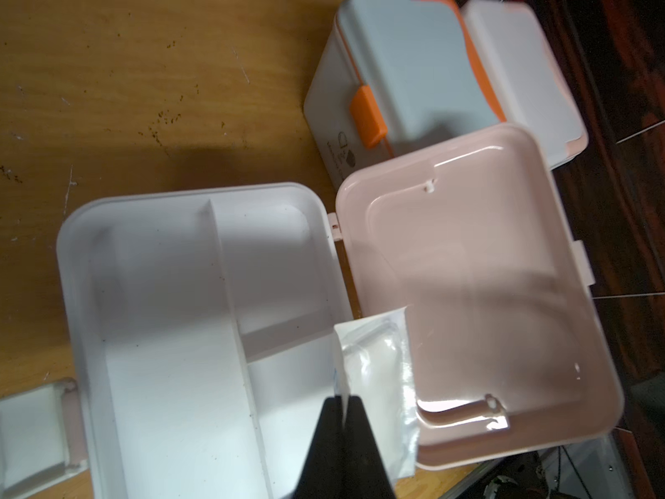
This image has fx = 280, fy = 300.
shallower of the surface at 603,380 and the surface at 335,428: surface at 335,428
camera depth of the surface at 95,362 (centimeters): 15.3
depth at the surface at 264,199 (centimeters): 20.0
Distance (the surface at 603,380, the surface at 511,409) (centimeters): 6.4
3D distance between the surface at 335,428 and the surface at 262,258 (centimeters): 14.6
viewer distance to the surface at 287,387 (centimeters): 19.6
